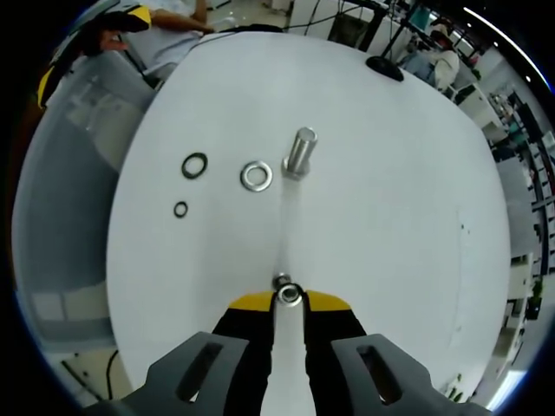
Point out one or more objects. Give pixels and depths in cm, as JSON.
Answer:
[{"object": "small washer", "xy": [288, 297], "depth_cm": 12.5}, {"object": "loose washers", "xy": [257, 176], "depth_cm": 20.0}, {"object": "large bolt", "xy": [299, 155], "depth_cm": 16.5}]

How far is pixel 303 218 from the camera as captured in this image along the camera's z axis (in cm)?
19.5

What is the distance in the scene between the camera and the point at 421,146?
0.255m

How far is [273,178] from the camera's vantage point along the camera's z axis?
202 millimetres

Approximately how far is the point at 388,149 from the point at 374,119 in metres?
0.060

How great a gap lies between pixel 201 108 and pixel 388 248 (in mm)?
317

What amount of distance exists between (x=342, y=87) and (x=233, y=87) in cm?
18.7

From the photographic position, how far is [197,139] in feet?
0.664

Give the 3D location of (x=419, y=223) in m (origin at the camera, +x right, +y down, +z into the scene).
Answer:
(0.196, 0.017, 0.215)

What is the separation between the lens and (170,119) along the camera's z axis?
205 mm

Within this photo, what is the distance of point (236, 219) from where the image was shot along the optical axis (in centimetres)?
18.6

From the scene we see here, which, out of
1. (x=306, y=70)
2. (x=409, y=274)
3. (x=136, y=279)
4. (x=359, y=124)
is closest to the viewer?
(x=136, y=279)

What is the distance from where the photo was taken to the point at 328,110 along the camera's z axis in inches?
9.40

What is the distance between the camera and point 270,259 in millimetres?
181

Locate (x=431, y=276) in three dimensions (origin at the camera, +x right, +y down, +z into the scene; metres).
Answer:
(0.222, 0.099, 0.199)

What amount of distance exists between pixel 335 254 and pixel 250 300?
12.4cm

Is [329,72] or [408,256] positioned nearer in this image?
[408,256]

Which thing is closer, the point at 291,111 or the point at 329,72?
the point at 291,111
